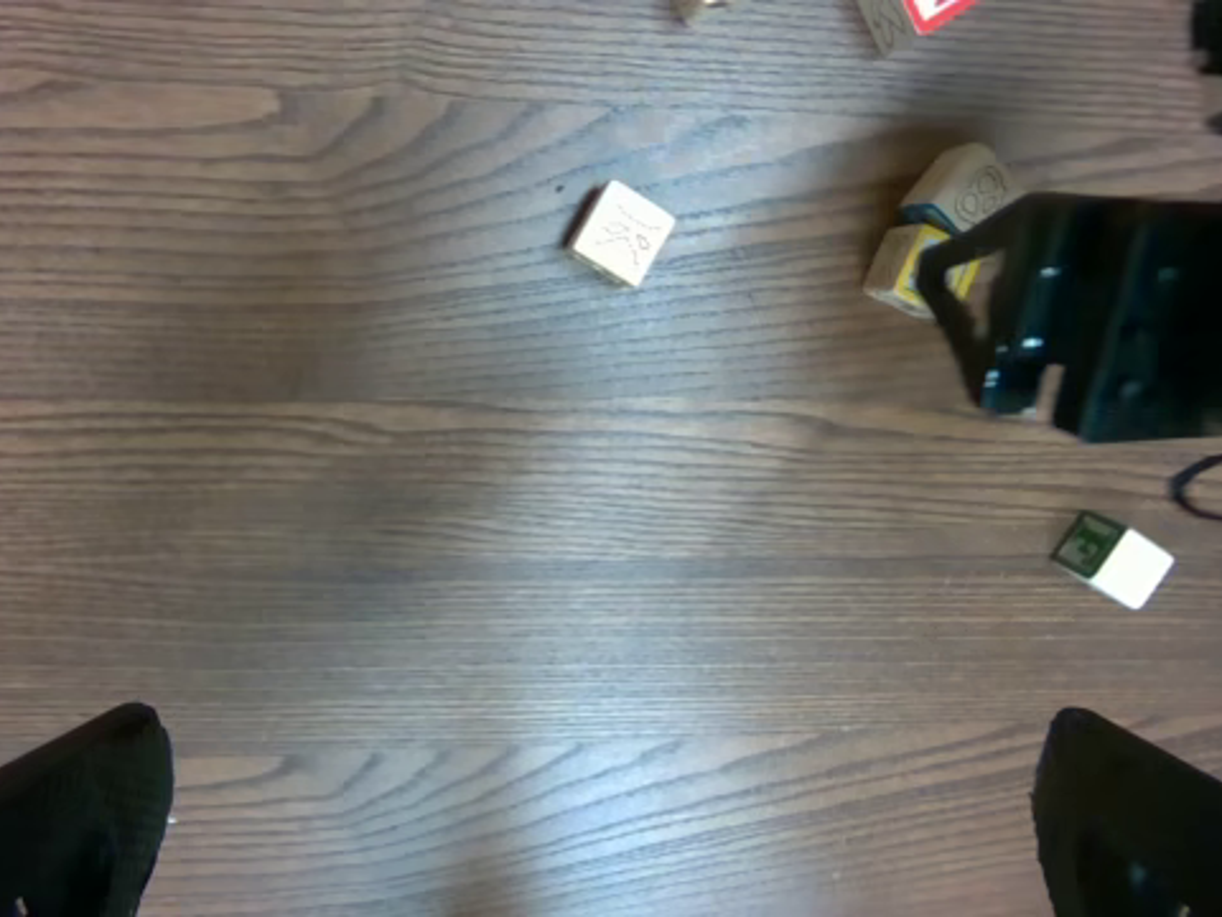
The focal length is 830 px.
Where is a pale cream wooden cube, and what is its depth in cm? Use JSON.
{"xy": [625, 230], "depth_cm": 31.5}
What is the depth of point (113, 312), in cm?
32.5
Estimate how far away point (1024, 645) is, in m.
0.410
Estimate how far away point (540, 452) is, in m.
0.359
